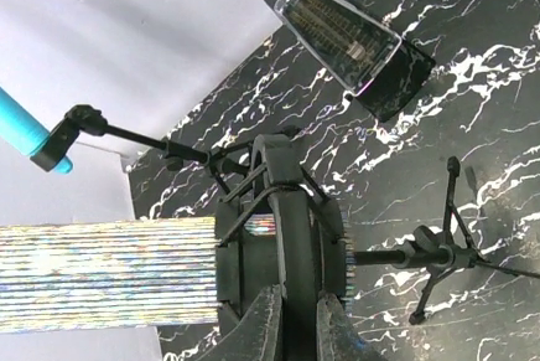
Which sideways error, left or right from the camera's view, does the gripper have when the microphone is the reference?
left
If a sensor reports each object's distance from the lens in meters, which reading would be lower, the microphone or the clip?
the clip
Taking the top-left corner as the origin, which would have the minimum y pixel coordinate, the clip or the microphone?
the microphone
